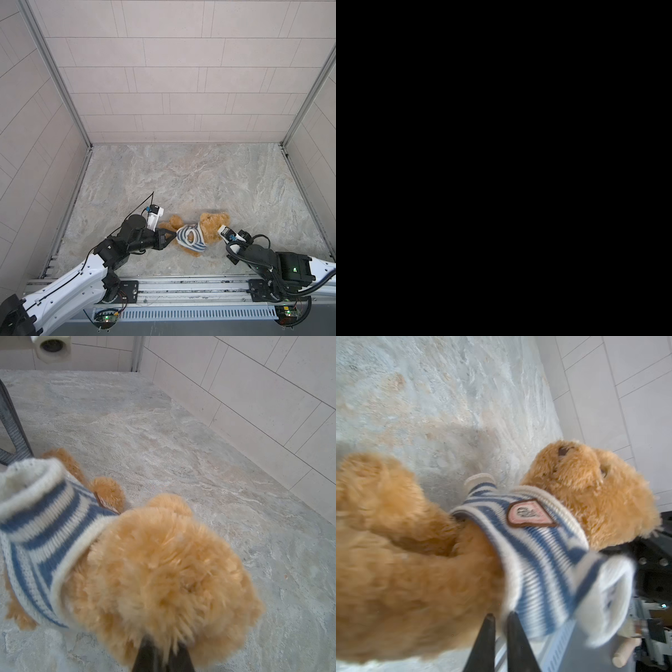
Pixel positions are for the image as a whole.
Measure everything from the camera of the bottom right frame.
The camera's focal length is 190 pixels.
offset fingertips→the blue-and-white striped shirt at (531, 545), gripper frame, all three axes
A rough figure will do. 2 cm right / 2 cm up / 4 cm forward
